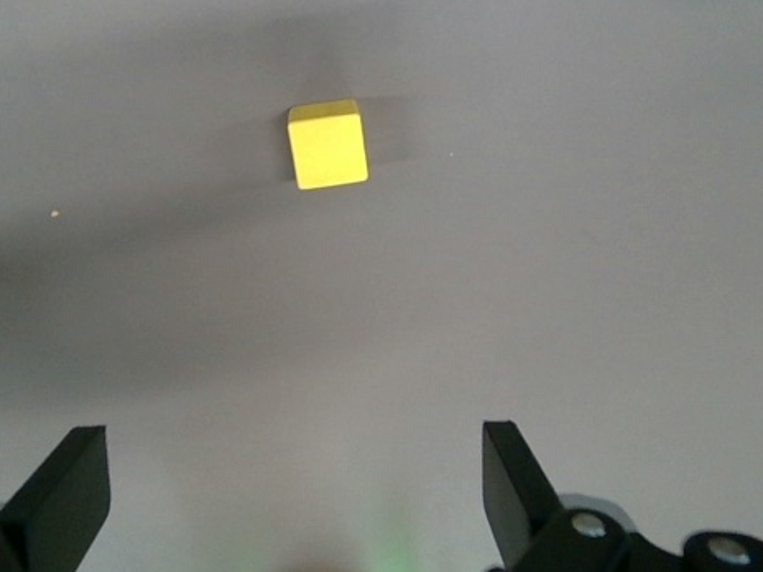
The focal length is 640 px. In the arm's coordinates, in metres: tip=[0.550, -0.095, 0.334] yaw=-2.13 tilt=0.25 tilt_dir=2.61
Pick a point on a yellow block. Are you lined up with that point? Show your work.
Yellow block: at (329, 143)
Going straight down, the gripper lands at: (314, 139)
Gap right in the picture ≈ 0.010 m
Gap up in the picture ≈ -0.003 m
Picture right, in the arm's axes = (cos(yaw), sin(yaw)) = (cos(-2.13), sin(-2.13)) = (-0.531, -0.848)
Picture up, in the arm's axes = (-sin(yaw), cos(yaw)) = (0.848, -0.531)
Move = gap right × picture right + gap up × picture up = 0.010 × (-0.531, -0.848) + (-0.003) × (0.848, -0.531) = (-0.008, -0.007) m
Goal = tip + move = (0.550, -0.095) + (-0.008, -0.007) = (0.542, -0.102) m
Length of the move = √((-0.008)² + (-0.007)²) = 0.011 m
Lined up (within 0.02 m)? 0.011 < 0.02, so yes
